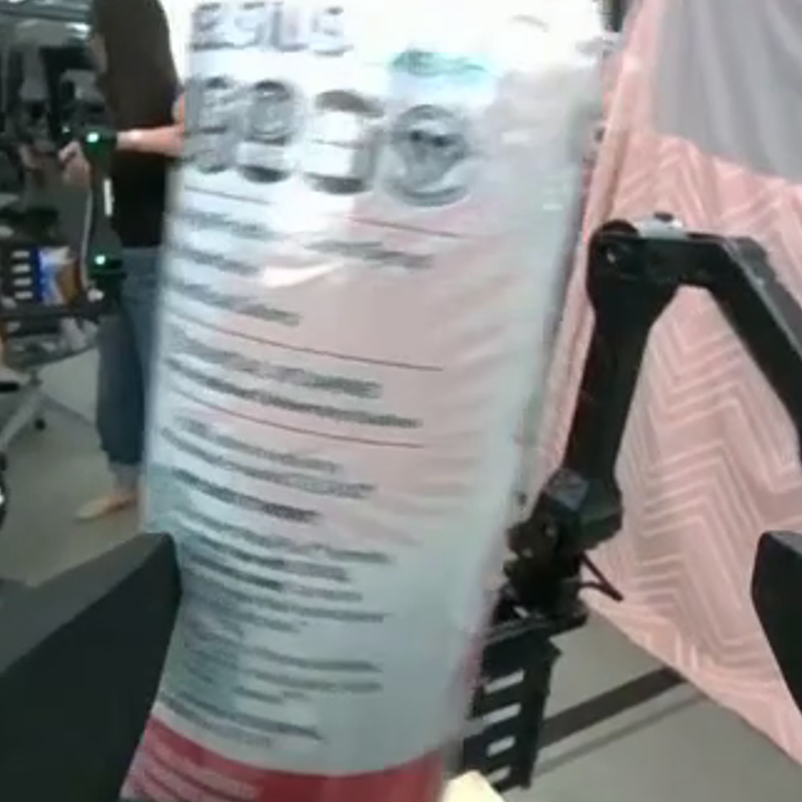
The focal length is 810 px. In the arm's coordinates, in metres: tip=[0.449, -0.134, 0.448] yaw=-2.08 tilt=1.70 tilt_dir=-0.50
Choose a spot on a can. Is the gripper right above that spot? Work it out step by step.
Can: at (362, 399)
Spot straight below the gripper: (466, 570)
Offset right in the picture ~ -0.015 m
Offset up in the picture ~ -0.002 m
Picture right, in the arm's axes = (cos(yaw), sin(yaw)) = (cos(-2.08), sin(-2.08)) = (-0.487, -0.873)
Picture up, in the arm's axes = (-sin(yaw), cos(yaw)) = (0.873, -0.487)
Move = offset right * picture right + offset up * picture up = -0.015 * (-0.487, -0.873) + (-0.002) * (0.873, -0.487) = (0.006, 0.014) m
Goal = tip + move = (0.449, -0.134) + (0.006, 0.014) = (0.455, -0.120) m
Length of the move = sqrt(0.006**2 + 0.014**2) = 0.015 m
Lined up (within 0.02 m)? 0.015 < 0.02, so yes
